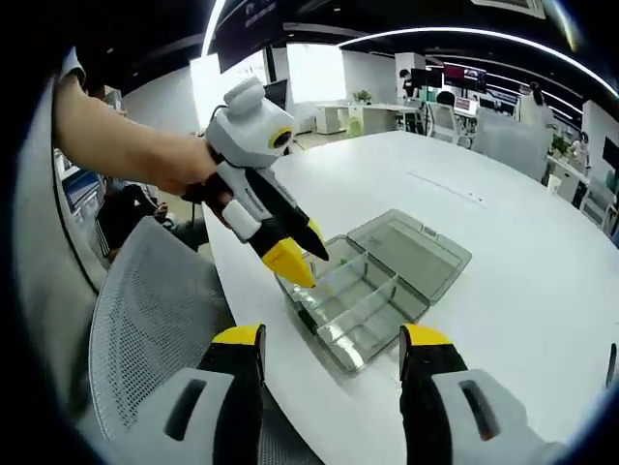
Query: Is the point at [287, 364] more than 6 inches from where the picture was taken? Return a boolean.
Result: true
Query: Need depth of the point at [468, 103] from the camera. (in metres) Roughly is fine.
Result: around 1.80 metres
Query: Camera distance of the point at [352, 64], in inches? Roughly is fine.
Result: around 154 inches
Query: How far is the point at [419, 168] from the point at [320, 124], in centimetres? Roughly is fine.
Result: around 448 centimetres
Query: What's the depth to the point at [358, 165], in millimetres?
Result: around 650 millimetres
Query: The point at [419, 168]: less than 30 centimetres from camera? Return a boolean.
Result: false
